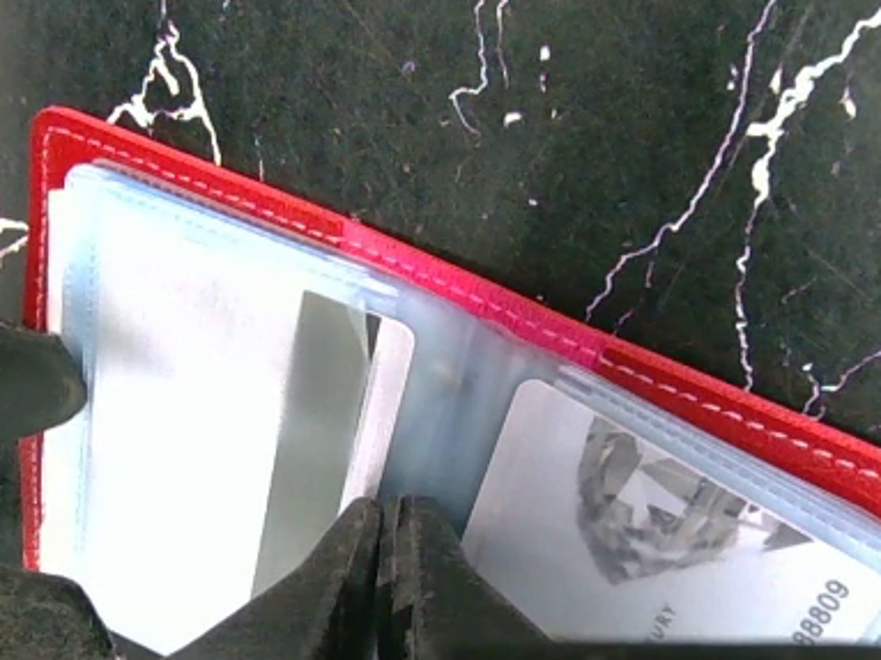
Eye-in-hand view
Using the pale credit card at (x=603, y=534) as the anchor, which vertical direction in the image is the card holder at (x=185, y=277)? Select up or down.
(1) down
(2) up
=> 2
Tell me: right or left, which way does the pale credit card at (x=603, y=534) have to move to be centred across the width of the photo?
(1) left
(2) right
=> 1
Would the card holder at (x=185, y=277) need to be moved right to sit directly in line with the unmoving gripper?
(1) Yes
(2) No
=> 1
